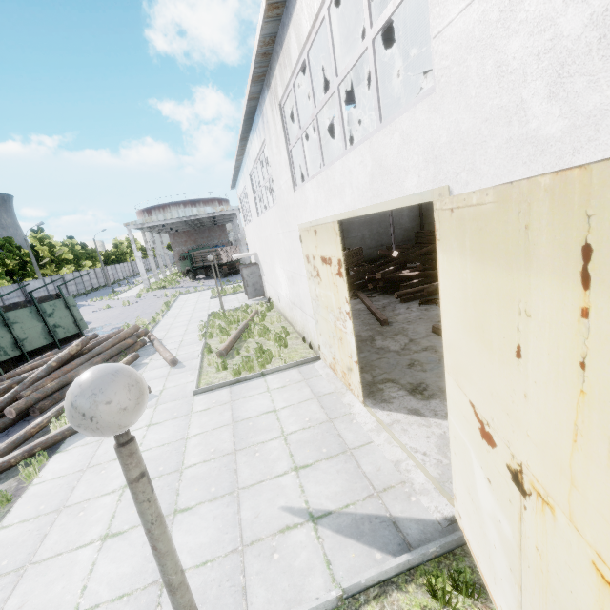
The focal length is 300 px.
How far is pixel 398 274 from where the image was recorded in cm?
1484

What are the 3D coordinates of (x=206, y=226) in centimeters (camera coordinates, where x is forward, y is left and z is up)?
(5731, 1854, 1478)

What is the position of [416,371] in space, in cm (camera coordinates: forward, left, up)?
(754, -274, -164)

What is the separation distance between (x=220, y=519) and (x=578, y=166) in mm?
5525

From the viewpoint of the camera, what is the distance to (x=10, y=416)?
8.34 metres

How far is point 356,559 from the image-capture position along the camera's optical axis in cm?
367

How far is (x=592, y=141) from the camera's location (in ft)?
5.77

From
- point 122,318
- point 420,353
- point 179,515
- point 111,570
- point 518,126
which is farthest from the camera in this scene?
point 122,318

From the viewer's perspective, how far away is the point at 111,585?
153 inches

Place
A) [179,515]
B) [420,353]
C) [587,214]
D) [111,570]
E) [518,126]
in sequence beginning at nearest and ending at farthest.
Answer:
[587,214] < [518,126] < [111,570] < [179,515] < [420,353]

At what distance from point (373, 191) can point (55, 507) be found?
294 inches

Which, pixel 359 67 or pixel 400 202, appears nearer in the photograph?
pixel 400 202

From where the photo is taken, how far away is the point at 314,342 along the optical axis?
32.1 feet

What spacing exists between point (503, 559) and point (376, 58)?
5.25 meters

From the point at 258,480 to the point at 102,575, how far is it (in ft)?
7.48

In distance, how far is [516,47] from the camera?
203cm

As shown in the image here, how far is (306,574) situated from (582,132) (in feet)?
15.9

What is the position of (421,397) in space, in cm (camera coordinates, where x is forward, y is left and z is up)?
(643, -246, -196)

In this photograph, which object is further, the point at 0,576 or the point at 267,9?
the point at 267,9

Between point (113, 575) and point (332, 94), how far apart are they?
24.8 ft

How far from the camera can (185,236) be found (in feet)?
188

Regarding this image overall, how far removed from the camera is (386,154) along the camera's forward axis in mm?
3711
